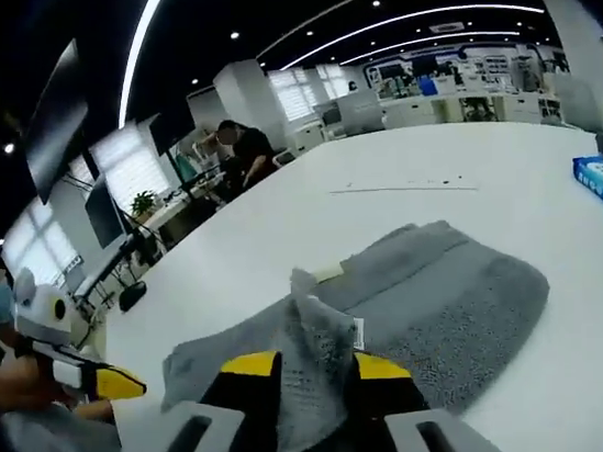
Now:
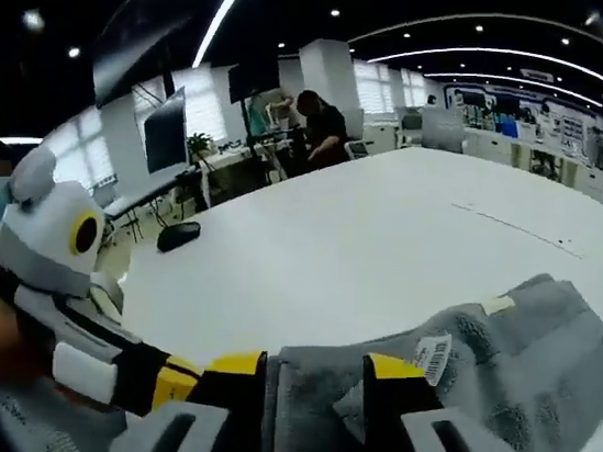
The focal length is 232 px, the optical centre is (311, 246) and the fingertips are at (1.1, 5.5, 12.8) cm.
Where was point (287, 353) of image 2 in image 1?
[177, 344]
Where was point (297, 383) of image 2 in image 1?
[180, 365]
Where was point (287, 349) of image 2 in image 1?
[178, 342]
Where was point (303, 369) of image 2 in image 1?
[185, 356]
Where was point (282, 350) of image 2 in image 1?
[176, 347]
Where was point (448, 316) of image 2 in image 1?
[285, 295]
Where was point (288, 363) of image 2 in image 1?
[177, 354]
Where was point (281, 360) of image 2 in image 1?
[173, 353]
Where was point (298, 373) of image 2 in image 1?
[181, 359]
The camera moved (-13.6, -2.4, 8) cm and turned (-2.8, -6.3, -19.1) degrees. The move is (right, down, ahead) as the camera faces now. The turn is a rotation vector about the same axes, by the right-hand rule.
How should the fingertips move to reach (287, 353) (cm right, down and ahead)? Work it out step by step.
Match in image 1: (177, 344)
Lens distortion: too large to triangulate
Depth by eye ~ 15.4 cm
Right of the camera ~ -1.7 cm
Down from the camera ~ 7.8 cm
From the fingertips = (right, down, depth) - fingertips = (-1.7, 7.8, 15.4) - (1.1, 5.5, 12.8) = (-2.8, 2.3, 2.6) cm
Between the fingers? no
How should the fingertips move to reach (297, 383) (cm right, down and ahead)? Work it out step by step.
Match in image 1: (180, 365)
Lens distortion: too large to triangulate
Depth by eye ~ 13.4 cm
Right of the camera ~ -0.9 cm
Down from the camera ~ 9.1 cm
From the fingertips = (right, down, depth) - fingertips = (-0.9, 9.1, 13.4) - (1.1, 5.5, 12.8) = (-2.0, 3.6, 0.6) cm
Between the fingers? no
